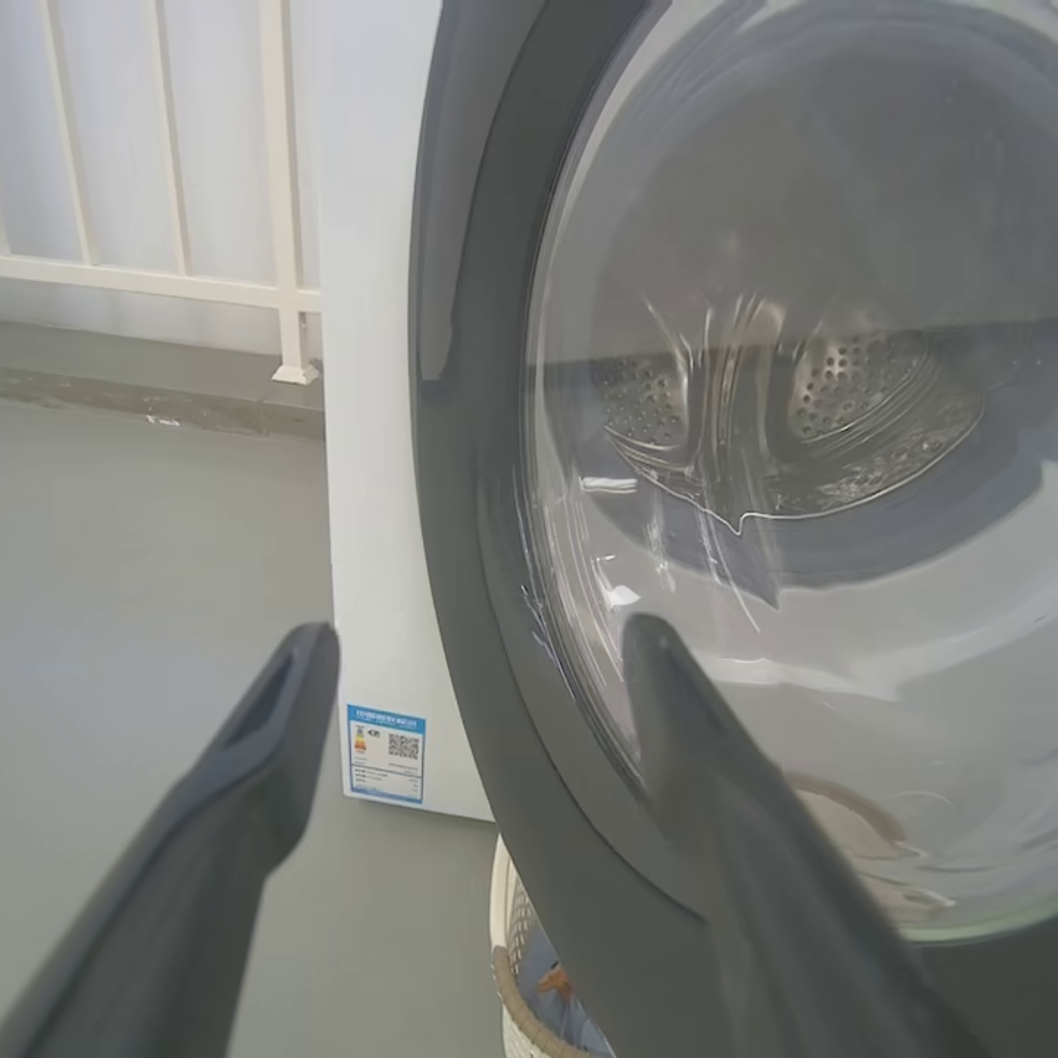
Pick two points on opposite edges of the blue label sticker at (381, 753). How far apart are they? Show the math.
Actual size: about 6.7 cm
Edges: (349, 752), (424, 756)
Size in the image = sqrt((424 - 349)^2 + (756 - 752)^2) = 75 px
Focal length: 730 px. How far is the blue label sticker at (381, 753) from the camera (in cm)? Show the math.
Distance from the camera = focal length * actual size / size in the image = 730 * 6.7 / 75 = 65.2 cm
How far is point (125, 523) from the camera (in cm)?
94.5
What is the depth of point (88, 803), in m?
0.616
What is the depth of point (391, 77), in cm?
37.3
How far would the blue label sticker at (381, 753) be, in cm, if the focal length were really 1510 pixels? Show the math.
Distance from the camera = focal length * actual size / size in the image = 1510 * 6.7 / 75 = 134.9 cm
